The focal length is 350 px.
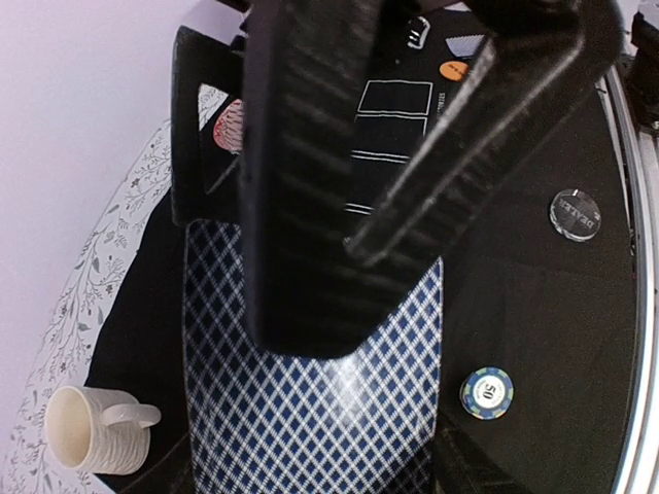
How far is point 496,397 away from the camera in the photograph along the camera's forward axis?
0.767ft

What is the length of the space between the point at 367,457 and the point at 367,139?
40.2 cm

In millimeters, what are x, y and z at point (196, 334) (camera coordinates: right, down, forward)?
(-27, 19, 67)

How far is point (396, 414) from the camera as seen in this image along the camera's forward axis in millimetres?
74

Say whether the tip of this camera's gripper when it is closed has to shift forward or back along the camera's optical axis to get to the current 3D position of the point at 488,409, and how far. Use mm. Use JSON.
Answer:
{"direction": "forward", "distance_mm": 138}

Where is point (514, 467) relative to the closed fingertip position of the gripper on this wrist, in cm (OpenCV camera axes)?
(15.9, 14.0, 13.3)

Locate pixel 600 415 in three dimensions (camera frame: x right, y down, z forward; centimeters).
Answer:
(24.6, 15.5, 22.2)

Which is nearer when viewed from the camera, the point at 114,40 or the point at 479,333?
the point at 479,333

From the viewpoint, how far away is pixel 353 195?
0.390 metres

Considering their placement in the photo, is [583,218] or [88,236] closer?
[583,218]

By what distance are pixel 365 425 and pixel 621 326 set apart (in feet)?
1.085

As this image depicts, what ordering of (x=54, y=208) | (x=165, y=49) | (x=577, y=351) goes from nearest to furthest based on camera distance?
(x=577, y=351)
(x=54, y=208)
(x=165, y=49)

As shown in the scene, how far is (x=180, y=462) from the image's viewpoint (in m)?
0.060

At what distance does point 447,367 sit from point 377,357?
0.245 metres

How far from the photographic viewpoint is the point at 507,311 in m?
0.292

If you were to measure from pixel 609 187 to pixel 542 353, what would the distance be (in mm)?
216

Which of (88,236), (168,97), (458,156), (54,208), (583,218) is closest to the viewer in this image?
(458,156)

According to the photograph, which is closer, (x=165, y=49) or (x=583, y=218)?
(x=583, y=218)

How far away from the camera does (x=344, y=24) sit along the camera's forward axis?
2.9 centimetres

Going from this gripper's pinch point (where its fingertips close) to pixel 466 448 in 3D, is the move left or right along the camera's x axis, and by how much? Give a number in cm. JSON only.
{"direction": "right", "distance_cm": 3.1}

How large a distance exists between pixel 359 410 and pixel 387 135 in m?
0.395

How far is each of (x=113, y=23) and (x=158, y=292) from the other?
43.6 cm

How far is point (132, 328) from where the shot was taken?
381mm

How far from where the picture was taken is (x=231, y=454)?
64 millimetres

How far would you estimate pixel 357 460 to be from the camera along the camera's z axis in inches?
2.75

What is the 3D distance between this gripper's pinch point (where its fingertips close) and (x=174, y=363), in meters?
0.315

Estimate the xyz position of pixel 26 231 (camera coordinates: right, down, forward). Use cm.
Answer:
(-43.5, -1.7, 38.0)
